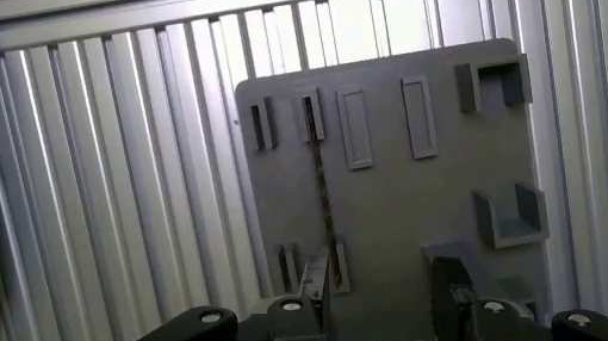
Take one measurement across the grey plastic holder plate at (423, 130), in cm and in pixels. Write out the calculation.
Actual size ≈ 21.5 cm
Edge pixels: (378, 60), (424, 337)
Size in pixels = sqrt((424 - 378)^2 + (337 - 60)^2) = 281 px
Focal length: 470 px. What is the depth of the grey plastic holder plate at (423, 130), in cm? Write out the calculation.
Depth = focal length * actual size / size in pixels = 470 * 21.5 / 281 = 36.0 cm
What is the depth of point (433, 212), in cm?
35.1
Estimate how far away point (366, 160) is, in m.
0.337
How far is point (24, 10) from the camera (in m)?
0.337
